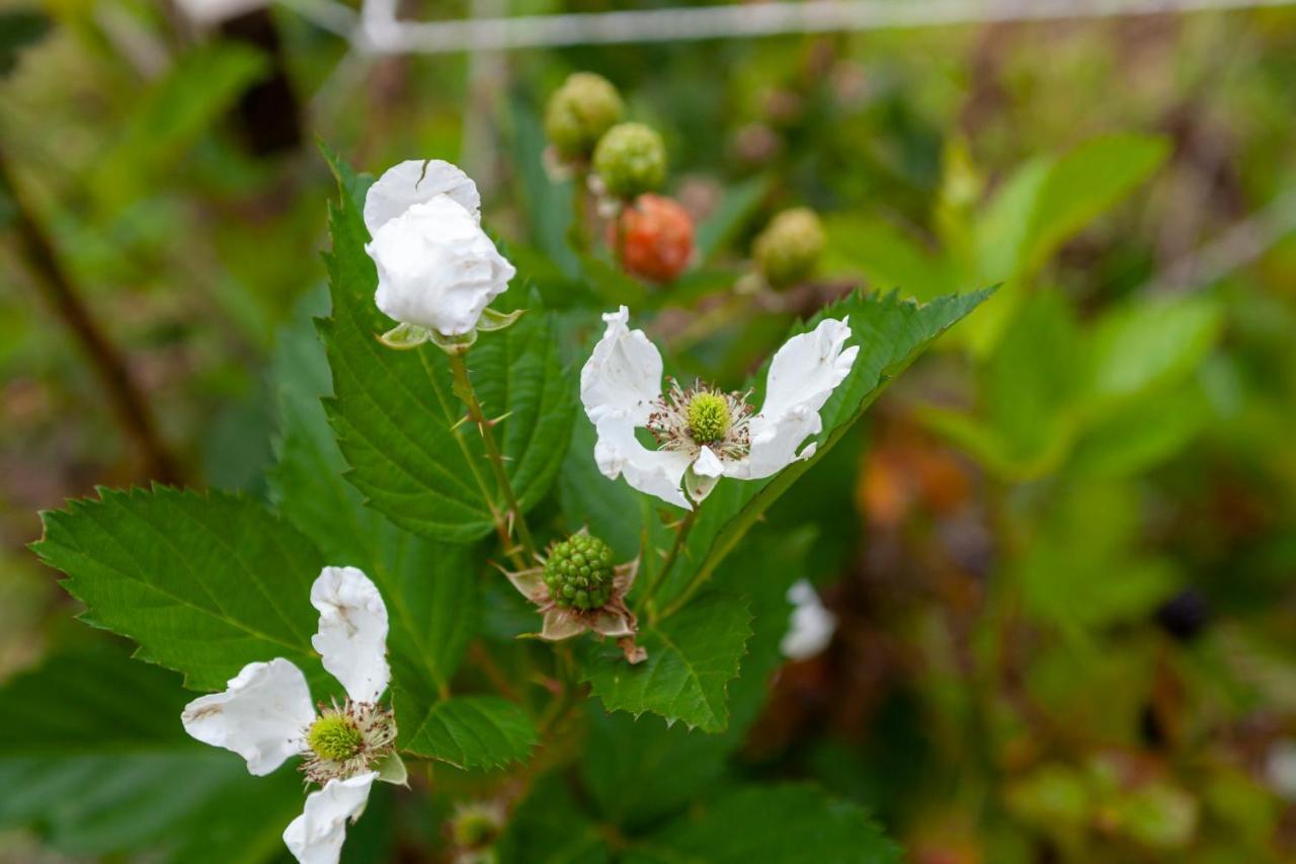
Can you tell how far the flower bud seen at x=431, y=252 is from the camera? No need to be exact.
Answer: Approximately 19 centimeters
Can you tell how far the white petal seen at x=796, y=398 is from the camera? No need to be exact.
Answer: Approximately 20 centimeters
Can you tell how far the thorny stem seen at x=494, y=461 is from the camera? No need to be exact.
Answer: Approximately 20 centimeters
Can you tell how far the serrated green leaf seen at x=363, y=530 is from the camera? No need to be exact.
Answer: Approximately 23 centimeters
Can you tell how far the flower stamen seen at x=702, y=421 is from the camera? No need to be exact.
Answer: Approximately 21 centimeters
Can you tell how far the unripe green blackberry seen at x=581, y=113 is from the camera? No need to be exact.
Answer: Approximately 27 centimeters
